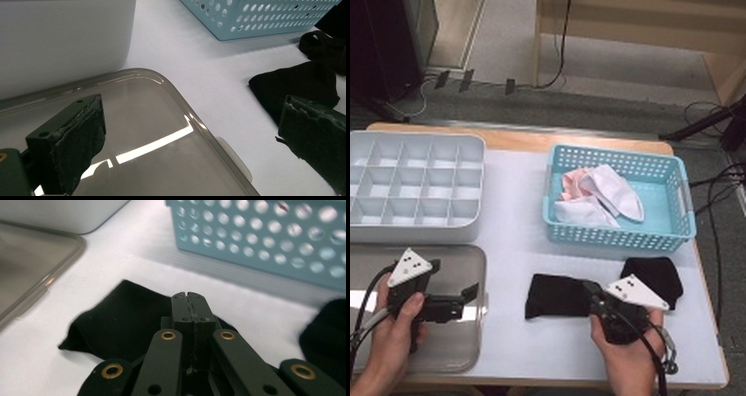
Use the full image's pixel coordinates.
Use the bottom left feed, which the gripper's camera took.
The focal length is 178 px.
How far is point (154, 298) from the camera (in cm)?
18.0
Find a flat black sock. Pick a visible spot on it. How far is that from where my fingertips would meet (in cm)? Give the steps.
Where the fingertips would meet: pixel (186, 308), depth ≈ 11.2 cm
Flat black sock: pixel (117, 318), depth ≈ 16.9 cm
Ahead = object depth - fingertip depth = 16.9 - 11.2 = 5.7 cm
Right of the fingertips ≈ -6.1 cm
Down from the fingertips ≈ 1.3 cm
Distance = √(ahead² + right² + down²) = √(5.7² + (-6.1)² + 1.3²) = 8.4 cm
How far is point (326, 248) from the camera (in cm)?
14.2
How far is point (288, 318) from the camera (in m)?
0.15
